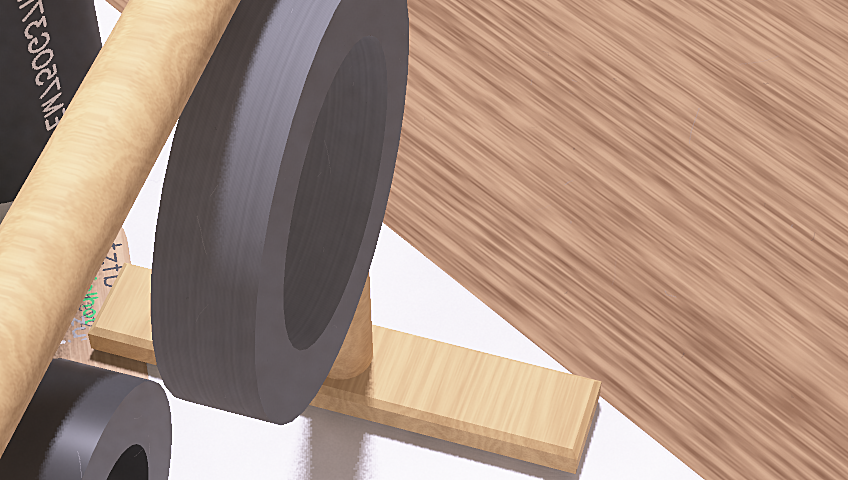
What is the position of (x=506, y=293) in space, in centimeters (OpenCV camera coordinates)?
(6.2, 4.0, 149.1)

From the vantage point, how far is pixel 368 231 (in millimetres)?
509

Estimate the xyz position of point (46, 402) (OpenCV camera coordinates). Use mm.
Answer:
(-69, 30, 364)

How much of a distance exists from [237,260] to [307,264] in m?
0.09

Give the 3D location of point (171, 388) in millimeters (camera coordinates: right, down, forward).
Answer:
(-57, 34, 452)

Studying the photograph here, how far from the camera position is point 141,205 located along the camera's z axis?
26.59 inches

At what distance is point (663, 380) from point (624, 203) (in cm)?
16.8

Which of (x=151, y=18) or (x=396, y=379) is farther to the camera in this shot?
(x=396, y=379)

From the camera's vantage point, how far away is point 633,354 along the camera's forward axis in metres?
1.46

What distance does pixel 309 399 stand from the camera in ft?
1.60

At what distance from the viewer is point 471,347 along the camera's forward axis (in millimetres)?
637

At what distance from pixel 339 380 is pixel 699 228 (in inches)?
37.26

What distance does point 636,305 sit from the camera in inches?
58.40

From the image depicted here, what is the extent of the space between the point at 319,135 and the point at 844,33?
1.22 meters

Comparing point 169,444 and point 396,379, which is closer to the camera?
point 169,444

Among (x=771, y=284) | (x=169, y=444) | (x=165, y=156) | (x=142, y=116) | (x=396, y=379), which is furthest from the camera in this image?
(x=771, y=284)

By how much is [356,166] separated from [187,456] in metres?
0.15

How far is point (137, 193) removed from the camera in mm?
377

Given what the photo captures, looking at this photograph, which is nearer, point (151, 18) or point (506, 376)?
point (151, 18)

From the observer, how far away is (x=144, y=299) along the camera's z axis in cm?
63.5

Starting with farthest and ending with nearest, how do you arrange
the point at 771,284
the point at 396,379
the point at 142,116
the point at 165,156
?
the point at 771,284 > the point at 165,156 > the point at 396,379 > the point at 142,116

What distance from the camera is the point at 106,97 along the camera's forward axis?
376mm

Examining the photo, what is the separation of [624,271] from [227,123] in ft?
3.63
